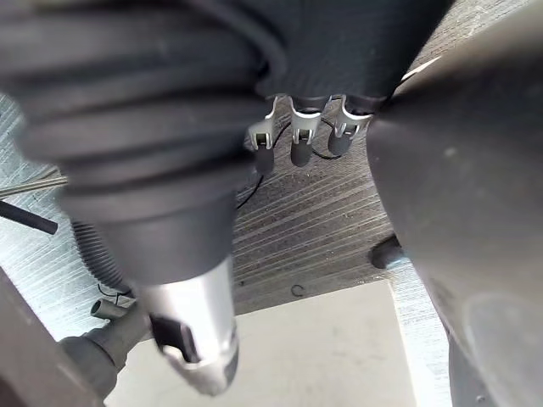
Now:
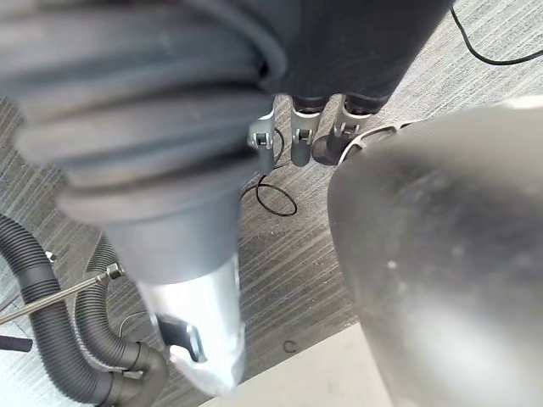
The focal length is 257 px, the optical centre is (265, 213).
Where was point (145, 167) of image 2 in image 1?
moved
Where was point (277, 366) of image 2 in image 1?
[281, 306]
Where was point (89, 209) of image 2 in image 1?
on the gripper
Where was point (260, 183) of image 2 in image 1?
hidden
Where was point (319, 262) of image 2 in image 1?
[349, 215]
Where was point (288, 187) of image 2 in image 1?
hidden
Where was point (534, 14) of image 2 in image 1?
out of view
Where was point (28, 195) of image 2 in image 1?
hidden
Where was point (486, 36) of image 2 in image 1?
out of view
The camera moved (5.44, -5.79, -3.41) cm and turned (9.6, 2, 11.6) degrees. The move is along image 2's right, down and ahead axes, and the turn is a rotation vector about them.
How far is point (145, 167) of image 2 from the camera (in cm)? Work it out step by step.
Same point in image 1: it moved, so can't triangulate
Depth ~ 4.1 cm
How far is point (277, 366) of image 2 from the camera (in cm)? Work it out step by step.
Same point in image 1: (281, 306)
Lens distortion: small
Corrected for the turn = (281, 306) rotated by (-9.6, -2, -11.6) degrees = (297, 353)
Shift in x = 297 - 277 = 20 px
Pixels from centre = 297 - 265 = 32 px
Depth = (focal length * move right - pixels from centre * move ahead) / shift = (257 * 5.44 - 32 * (-3.41)) / 20 = (1398.08 - (-109.12)) / 20 = 1507.2 / 20 = 75.4 cm
